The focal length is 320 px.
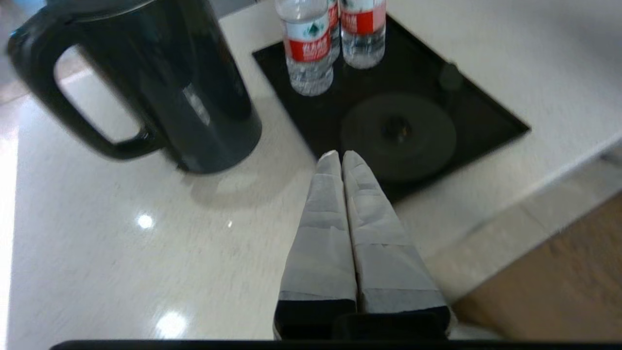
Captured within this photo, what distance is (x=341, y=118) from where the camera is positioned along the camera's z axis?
1.526ft

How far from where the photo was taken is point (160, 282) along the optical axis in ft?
1.25

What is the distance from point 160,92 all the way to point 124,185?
20.8 cm

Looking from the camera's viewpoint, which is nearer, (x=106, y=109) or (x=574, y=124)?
(x=574, y=124)

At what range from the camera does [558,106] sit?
16.74 inches

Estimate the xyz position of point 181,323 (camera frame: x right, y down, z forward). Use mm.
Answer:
(-145, 161, 350)

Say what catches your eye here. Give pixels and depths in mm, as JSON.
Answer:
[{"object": "black tray", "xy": [485, 116], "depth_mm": 430}, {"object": "tall black kettle", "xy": [170, 88], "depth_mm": 326}]

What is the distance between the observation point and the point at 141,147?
0.38 meters

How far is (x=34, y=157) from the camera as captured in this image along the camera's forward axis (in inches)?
20.48

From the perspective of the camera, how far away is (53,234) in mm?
437

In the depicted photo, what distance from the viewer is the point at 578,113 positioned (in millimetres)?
415

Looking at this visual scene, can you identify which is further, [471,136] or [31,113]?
[31,113]

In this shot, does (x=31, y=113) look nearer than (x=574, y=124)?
No

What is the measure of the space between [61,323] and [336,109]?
0.45 m

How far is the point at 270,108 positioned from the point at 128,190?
0.806 ft

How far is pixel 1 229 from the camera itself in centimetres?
45.2

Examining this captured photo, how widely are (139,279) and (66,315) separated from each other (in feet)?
0.31

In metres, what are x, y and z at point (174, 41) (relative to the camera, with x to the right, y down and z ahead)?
(-0.127, -0.129, 0.291)
